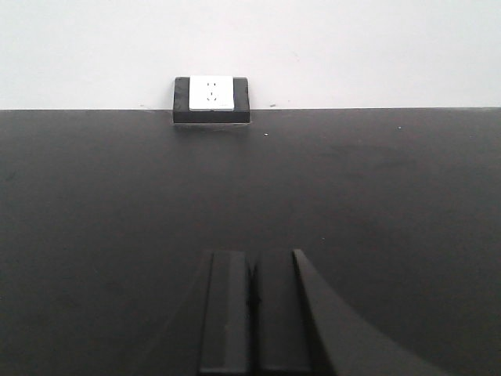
More than 0.1 m wide: is that true of the white power socket? Answer: nope
closer one? the black housing / the matte black tabletop Answer: the matte black tabletop
